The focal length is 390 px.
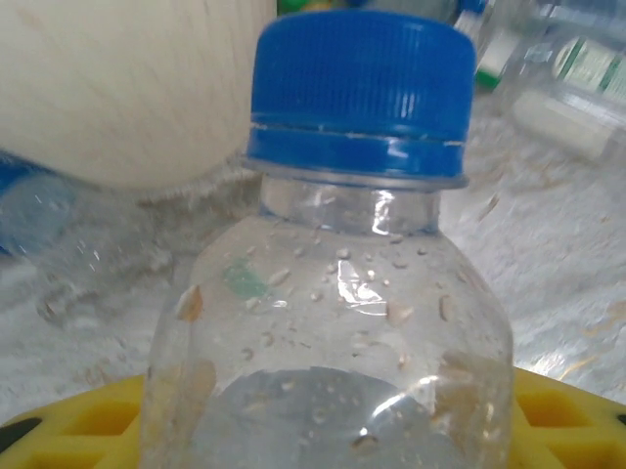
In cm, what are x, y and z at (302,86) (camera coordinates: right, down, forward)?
(-0.3, -2.6, 6.7)

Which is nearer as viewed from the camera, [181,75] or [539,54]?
[181,75]

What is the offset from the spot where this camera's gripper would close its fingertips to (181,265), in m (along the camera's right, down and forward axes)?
(-0.104, -0.012, 0.195)

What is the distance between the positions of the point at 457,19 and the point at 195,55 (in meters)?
0.229

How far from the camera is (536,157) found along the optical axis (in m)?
0.305

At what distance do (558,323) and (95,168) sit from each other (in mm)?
337

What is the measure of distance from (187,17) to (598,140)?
1.047 feet

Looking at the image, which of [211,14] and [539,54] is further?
[539,54]

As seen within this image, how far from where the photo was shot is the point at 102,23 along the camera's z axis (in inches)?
5.23

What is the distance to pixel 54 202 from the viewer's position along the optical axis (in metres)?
0.296

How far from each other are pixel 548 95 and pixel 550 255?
0.117 meters

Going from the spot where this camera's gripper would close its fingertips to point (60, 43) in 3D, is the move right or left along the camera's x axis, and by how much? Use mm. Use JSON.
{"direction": "left", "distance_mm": 90}

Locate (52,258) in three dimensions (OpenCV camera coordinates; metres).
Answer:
(-0.202, 0.018, 0.288)

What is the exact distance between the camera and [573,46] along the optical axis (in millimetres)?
258

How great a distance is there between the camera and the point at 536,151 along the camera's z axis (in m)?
0.306

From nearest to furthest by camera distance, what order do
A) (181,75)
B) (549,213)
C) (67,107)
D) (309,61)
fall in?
1. (309,61)
2. (67,107)
3. (181,75)
4. (549,213)

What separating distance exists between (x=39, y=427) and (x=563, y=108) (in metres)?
0.328

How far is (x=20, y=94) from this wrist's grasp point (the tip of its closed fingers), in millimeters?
157

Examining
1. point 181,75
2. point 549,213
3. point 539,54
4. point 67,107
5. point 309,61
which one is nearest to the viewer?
point 309,61

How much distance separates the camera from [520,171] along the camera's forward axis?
30.2 cm

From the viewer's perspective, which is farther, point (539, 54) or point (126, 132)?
point (539, 54)

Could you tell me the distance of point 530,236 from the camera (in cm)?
29.3

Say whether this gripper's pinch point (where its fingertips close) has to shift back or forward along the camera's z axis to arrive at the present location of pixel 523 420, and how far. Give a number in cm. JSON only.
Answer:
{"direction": "back", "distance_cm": 3.2}

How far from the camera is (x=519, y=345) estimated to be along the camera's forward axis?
0.278 meters

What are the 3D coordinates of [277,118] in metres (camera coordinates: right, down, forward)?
(-0.008, -0.022, 0.071)

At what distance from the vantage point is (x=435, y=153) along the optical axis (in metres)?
0.071

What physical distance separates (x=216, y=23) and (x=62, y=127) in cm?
8.7
